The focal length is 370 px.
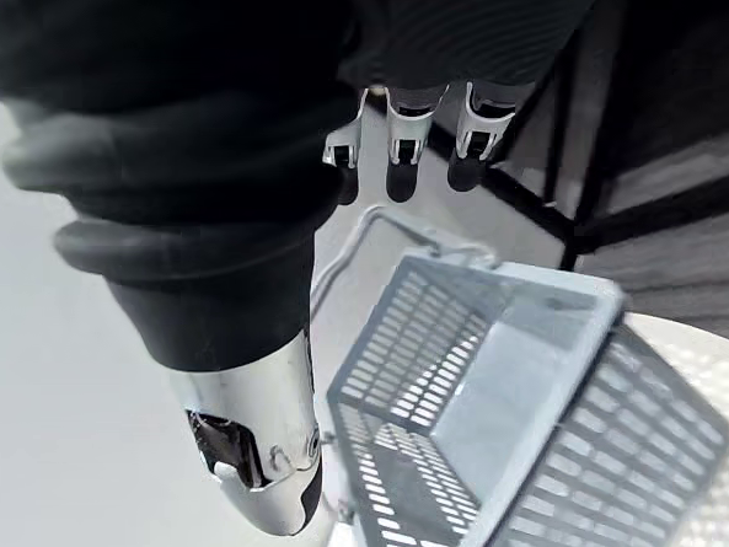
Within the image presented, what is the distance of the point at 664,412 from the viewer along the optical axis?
28.3cm

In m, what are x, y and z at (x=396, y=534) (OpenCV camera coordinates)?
(0.031, 0.256, 0.361)

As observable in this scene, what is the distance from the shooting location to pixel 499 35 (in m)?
0.063

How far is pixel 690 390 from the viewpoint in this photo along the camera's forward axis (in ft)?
0.928

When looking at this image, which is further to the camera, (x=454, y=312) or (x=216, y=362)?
(x=454, y=312)

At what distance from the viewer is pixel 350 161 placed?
154mm

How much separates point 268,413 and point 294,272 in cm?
3.3

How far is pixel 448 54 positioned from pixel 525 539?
29.1 centimetres

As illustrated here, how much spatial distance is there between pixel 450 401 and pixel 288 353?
0.581 m

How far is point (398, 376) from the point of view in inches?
23.17

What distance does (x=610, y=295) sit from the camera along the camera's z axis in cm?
24.9

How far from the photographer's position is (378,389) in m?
0.581

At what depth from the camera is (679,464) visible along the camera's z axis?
0.937ft

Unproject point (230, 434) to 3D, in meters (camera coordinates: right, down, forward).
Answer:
(-0.029, 0.035, 0.078)

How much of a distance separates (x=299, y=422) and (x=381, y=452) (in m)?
0.458

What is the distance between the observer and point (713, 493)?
0.925ft

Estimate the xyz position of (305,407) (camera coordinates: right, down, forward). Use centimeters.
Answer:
(-1.4, 3.2, 8.7)

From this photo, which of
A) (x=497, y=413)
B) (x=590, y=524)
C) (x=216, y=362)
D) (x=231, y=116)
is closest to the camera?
(x=231, y=116)

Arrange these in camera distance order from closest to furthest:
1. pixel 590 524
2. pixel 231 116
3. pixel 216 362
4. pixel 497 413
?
pixel 231 116 → pixel 216 362 → pixel 590 524 → pixel 497 413

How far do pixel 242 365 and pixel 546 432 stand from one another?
23.9 cm

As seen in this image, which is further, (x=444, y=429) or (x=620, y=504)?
(x=444, y=429)

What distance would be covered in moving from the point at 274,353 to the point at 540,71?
86 mm

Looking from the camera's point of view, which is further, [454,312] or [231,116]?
[454,312]
